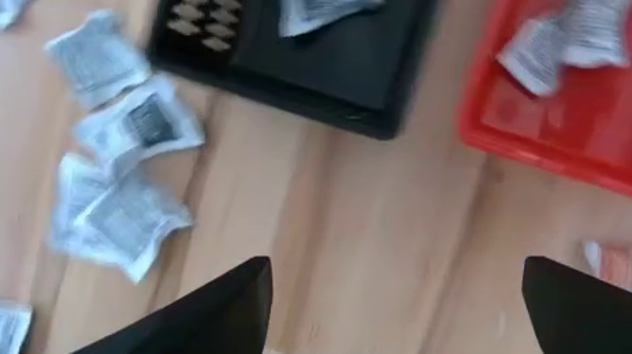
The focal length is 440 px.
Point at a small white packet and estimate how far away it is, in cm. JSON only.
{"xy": [101, 62], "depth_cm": 24.1}
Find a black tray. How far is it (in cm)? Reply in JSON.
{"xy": [335, 74], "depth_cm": 22.4}
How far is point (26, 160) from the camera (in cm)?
25.6
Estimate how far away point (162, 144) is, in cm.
23.2
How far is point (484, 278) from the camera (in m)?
0.226
